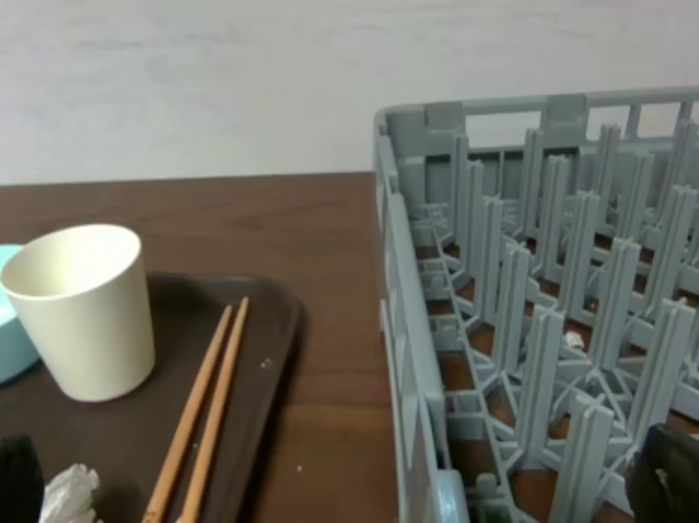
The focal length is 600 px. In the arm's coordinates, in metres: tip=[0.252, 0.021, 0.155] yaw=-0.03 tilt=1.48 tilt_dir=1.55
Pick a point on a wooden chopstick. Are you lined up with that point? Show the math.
Wooden chopstick: at (152, 518)
Spot straight below the gripper: below the image
Offset right in the image ≈ -0.094 m
Offset up in the image ≈ 0.113 m
Image right, in the arm's axes = (cos(yaw), sin(yaw)) = (cos(-0.03), sin(-0.03)) = (1.000, -0.030)
Image up, in the arm's axes = (-sin(yaw), cos(yaw)) = (0.030, 1.000)
Move = offset right × image right + offset up × image up = -0.094 × (1.000, -0.030) + 0.113 × (0.030, 1.000) = (-0.091, 0.116) m
New position = tip + move = (0.252, 0.021) + (-0.091, 0.116) = (0.161, 0.137) m
Length of the move = √((-0.091)² + 0.116²) = 0.147 m
Lined up (within 0.02 m)? 0.147 ≥ 0.02, so no
